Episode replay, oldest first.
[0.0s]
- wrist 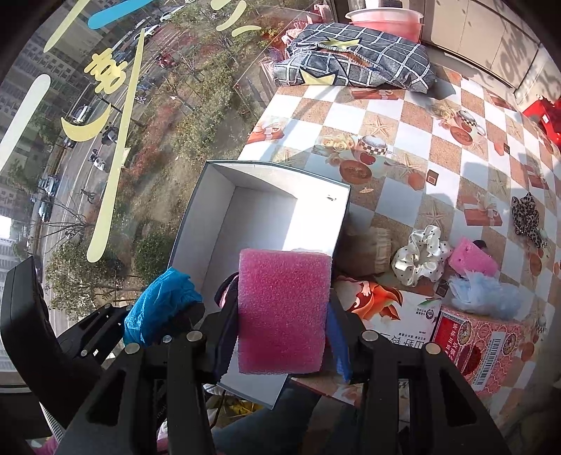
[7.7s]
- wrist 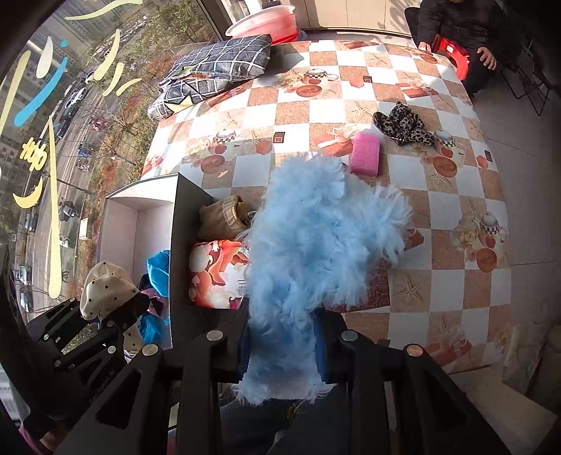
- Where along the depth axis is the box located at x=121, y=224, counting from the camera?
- 35.1 centimetres
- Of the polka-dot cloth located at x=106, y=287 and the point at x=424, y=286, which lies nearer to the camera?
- The polka-dot cloth located at x=106, y=287
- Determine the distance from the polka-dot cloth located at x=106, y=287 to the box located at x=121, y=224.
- 31.2 centimetres
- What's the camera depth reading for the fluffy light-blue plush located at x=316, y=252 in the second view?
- 10.0 centimetres
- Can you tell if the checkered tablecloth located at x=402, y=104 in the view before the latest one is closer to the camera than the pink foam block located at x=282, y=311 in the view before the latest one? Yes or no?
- No
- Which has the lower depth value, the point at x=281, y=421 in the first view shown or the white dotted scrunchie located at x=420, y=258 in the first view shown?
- The white dotted scrunchie located at x=420, y=258 in the first view shown
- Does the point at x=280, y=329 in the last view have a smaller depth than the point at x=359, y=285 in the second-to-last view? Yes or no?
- Yes
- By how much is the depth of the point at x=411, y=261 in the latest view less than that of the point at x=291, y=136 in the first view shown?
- 8.5 centimetres
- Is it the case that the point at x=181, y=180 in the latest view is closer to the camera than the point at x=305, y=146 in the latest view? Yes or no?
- Yes
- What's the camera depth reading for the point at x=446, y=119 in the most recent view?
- 28.7 centimetres
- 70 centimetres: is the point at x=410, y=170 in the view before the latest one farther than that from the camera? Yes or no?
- No
